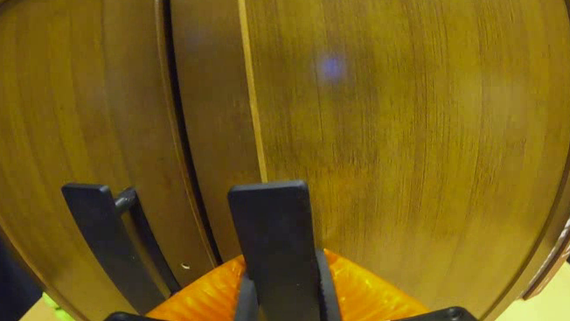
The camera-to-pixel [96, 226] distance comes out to 11.0 cm.
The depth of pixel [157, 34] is 9.3 cm.
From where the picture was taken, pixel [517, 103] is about 11.3 cm away.
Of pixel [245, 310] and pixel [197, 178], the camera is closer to pixel [245, 310].
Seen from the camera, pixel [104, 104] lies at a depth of 12.4 cm.
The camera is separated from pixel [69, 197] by 10.5 cm.
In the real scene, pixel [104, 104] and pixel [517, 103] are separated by 22.8 cm, point to point.
